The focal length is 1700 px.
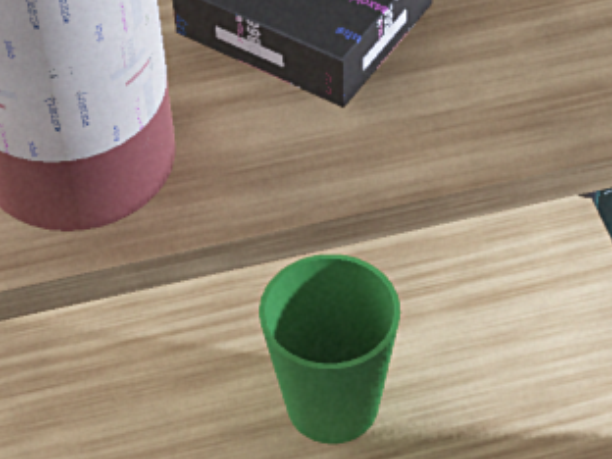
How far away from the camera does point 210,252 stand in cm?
63.2

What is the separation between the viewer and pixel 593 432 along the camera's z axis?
2.817 ft

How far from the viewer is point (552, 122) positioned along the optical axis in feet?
2.171

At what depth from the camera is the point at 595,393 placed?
2.863ft
